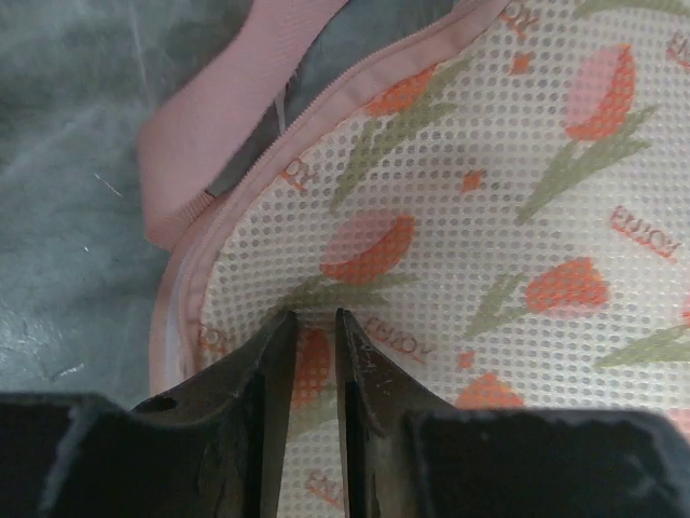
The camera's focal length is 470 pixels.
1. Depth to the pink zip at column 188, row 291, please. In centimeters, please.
approximately 12.8 cm
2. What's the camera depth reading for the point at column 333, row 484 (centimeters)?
approximately 14.5 cm
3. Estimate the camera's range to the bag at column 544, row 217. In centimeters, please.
approximately 13.7 cm
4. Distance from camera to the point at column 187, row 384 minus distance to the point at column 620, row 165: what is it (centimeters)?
approximately -5.1 cm
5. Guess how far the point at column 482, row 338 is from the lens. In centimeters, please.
approximately 14.3 cm
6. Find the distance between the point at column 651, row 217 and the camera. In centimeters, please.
approximately 14.0 cm
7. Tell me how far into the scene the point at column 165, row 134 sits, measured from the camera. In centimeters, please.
approximately 12.0 cm
